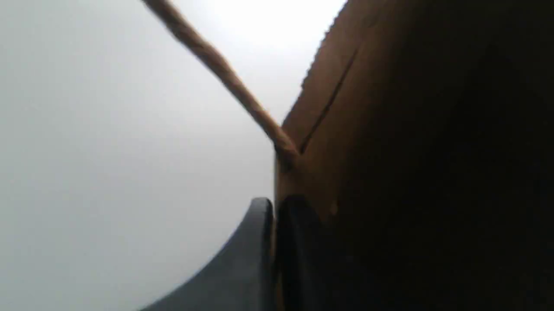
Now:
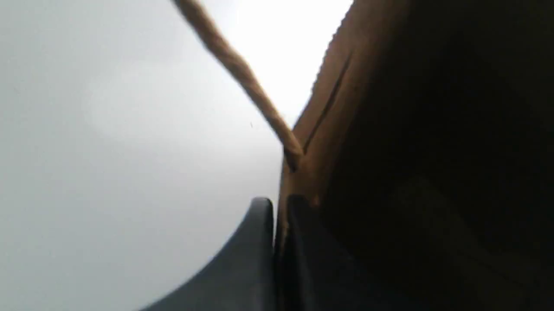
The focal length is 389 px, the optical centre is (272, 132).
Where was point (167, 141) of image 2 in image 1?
[122, 83]
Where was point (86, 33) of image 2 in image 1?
out of view
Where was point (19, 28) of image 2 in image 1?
out of view
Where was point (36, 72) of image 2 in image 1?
out of view
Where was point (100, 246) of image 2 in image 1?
[32, 204]
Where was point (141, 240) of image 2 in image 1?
[85, 199]
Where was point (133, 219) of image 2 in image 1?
[75, 173]
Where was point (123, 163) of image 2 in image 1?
[65, 104]
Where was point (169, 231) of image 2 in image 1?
[121, 190]
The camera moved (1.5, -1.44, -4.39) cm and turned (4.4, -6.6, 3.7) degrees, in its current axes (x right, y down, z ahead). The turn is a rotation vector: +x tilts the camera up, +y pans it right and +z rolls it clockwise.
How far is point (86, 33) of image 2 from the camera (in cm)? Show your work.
Same point in image 1: out of view, so can't triangulate
Depth ~ 32.5 cm
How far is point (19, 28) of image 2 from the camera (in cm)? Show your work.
Same point in image 1: out of view, so can't triangulate
Depth ~ 30.5 cm
